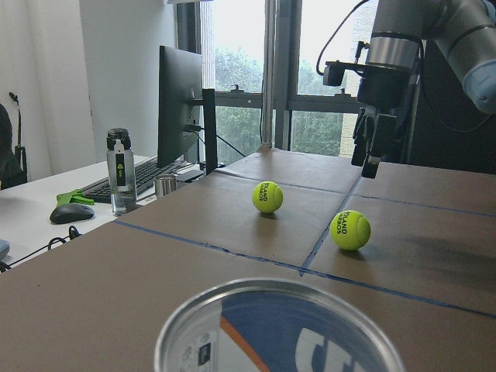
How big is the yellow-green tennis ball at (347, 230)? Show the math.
Real size ≈ 6.8 cm
Edges: (329, 230), (370, 230)
Size in pixels = 370 − 329 = 41 px
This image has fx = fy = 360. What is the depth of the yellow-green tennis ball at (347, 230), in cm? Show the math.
Depth = focal length × real size ÷ size in pixels = 360 × 6.8 ÷ 41 = 59.7 cm
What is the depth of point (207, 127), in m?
1.278
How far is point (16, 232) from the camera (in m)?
0.915
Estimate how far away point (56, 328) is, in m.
0.425
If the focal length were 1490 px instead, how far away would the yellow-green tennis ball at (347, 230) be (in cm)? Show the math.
Depth = focal length × real size ÷ size in pixels = 1490 × 6.8 ÷ 41 = 247.1 cm
